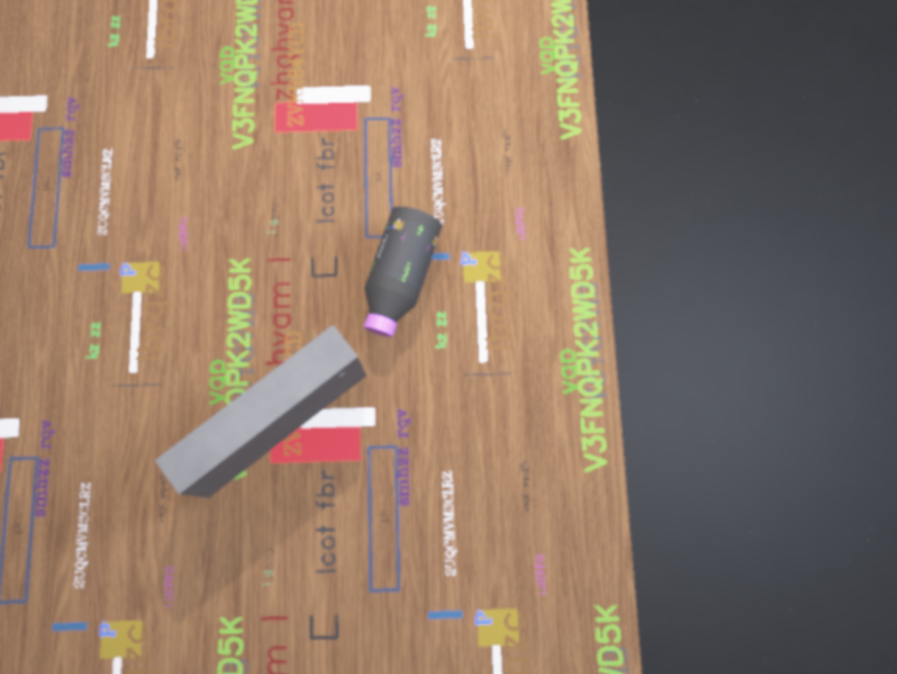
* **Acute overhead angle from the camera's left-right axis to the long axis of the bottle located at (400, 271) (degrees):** 73
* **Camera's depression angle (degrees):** 77
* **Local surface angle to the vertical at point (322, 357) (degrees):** 90
